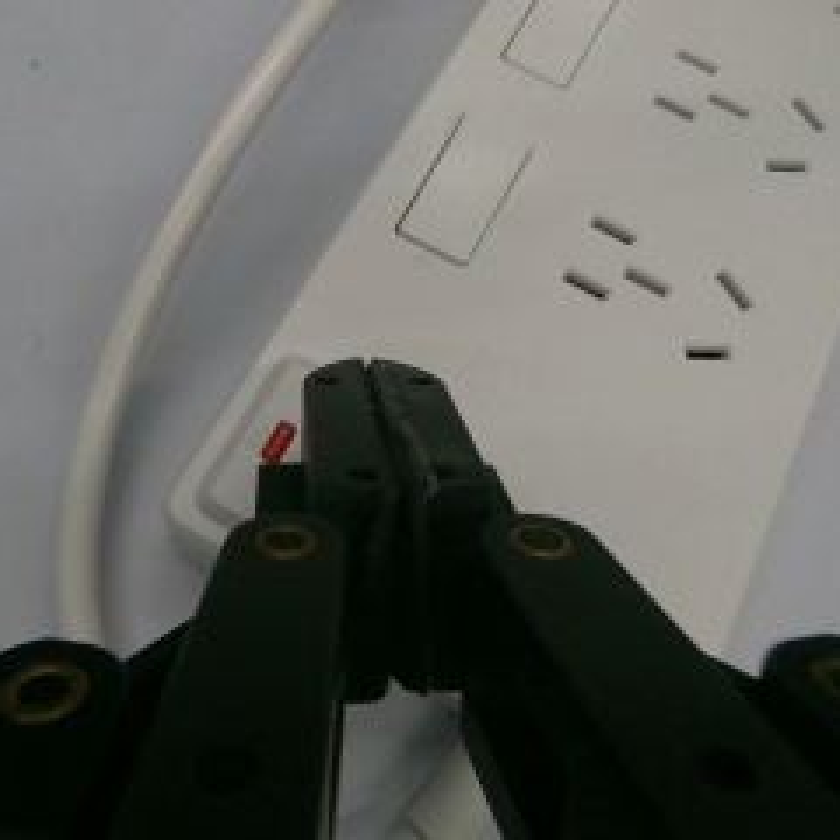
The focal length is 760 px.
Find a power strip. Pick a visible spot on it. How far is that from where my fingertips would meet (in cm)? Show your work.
Where the fingertips would meet: pixel (384, 464), depth ≈ 11.2 cm
Power strip: pixel (624, 351), depth ≈ 12.8 cm
Ahead = object depth - fingertip depth = 12.8 - 11.2 = 1.6 cm
Right of the fingertips ≈ 4.2 cm
Down from the fingertips ≈ -1.8 cm
Straight-line distance = √(ahead² + right² + down²) = √(1.6² + 4.2² + (-1.8)²) = 4.8 cm
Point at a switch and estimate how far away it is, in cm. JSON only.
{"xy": [250, 463], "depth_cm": 11.5}
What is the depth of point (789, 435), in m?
0.126
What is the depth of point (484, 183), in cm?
13.6
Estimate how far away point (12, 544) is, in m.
0.135
